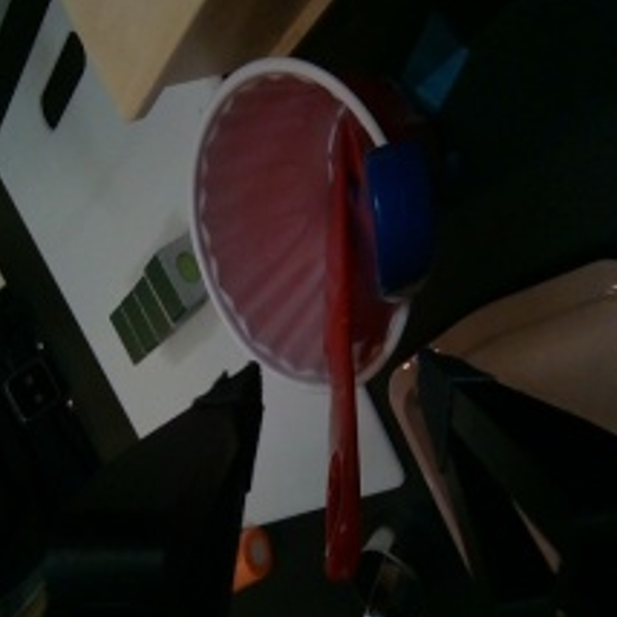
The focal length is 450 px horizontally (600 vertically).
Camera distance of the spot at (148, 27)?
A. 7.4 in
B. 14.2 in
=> A. 7.4 in
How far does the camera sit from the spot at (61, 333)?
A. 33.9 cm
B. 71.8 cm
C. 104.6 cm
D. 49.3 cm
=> D. 49.3 cm
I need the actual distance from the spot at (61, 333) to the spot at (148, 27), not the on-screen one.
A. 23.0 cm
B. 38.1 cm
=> B. 38.1 cm
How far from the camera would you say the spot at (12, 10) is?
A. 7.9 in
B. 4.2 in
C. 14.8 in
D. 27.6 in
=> C. 14.8 in
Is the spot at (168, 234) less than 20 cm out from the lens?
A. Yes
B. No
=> B. No
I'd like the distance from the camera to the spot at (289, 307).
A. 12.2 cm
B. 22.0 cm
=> B. 22.0 cm
